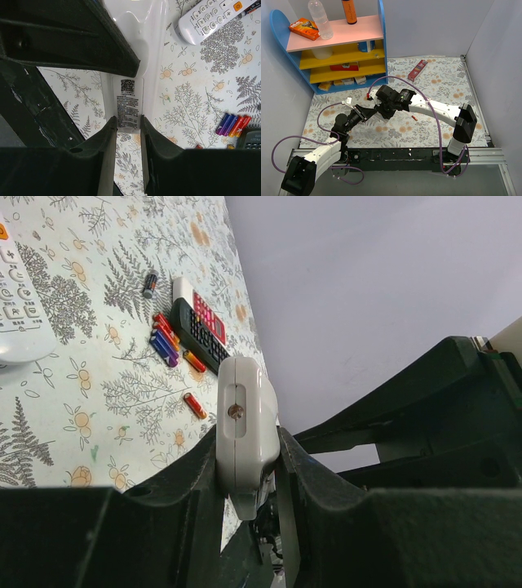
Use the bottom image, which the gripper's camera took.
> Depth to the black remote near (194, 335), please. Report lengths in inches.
15.7
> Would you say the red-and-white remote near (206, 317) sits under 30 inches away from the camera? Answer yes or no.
yes
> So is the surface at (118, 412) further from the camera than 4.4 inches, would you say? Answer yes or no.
yes
